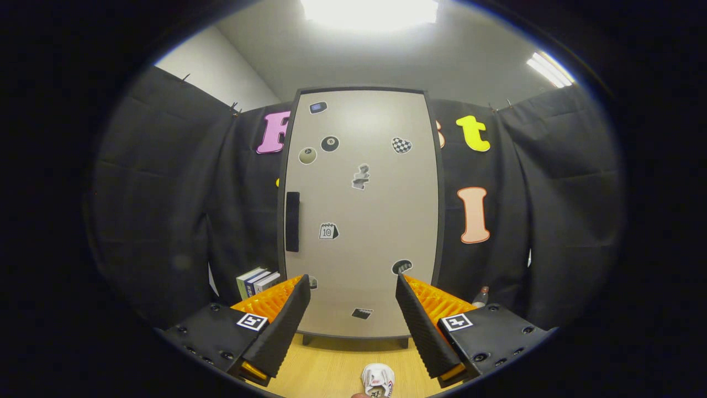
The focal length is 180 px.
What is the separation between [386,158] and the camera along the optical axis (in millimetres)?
381

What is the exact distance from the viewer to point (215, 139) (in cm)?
83.4

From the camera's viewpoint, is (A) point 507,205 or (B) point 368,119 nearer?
(B) point 368,119

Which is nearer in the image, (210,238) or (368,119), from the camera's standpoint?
(368,119)

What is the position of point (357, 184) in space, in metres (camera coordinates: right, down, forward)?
(0.000, -0.052, 0.383)

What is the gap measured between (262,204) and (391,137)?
79.9 centimetres

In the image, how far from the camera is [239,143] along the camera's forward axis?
36.70 inches

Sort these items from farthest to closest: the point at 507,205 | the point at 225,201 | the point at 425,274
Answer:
1. the point at 225,201
2. the point at 507,205
3. the point at 425,274

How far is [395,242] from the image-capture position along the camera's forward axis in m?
0.376

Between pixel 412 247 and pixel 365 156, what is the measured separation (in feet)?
0.819

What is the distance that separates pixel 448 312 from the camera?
0.075 meters

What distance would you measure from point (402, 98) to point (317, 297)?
2.039 ft

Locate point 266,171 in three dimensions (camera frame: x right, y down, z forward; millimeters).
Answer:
(-508, -224, 902)

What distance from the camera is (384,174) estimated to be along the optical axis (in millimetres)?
380

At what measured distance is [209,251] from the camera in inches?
32.51

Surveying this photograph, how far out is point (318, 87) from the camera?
16.20 inches

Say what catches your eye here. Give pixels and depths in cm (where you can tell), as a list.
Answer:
- white shoe [378, 380]
- shoe cabinet [359, 215]: 38.1 cm
- small bottle [481, 297]: 53.0 cm
- black vertical handle [292, 222]: 36.5 cm
- cabinet door [375, 232]: 37.9 cm

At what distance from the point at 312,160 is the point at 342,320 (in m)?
0.472
